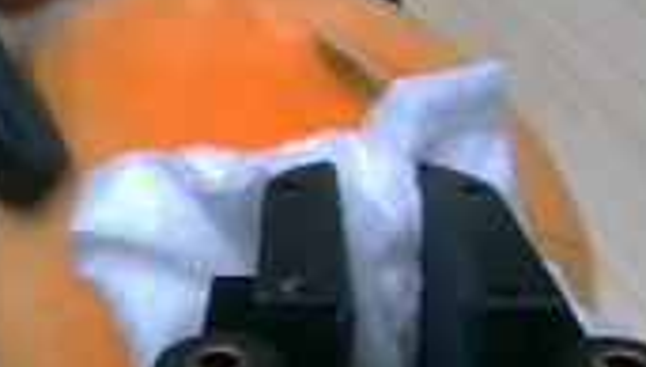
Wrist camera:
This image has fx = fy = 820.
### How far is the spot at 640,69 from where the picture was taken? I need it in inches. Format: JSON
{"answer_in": 11.8}

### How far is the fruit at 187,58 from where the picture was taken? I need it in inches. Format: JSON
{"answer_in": 4.8}

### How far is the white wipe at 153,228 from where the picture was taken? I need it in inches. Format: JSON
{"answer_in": 3.5}

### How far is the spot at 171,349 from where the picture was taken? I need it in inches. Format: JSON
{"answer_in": 2.7}

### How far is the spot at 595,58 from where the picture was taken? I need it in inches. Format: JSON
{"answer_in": 12.0}

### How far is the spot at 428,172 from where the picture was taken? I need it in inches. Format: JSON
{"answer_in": 3.8}

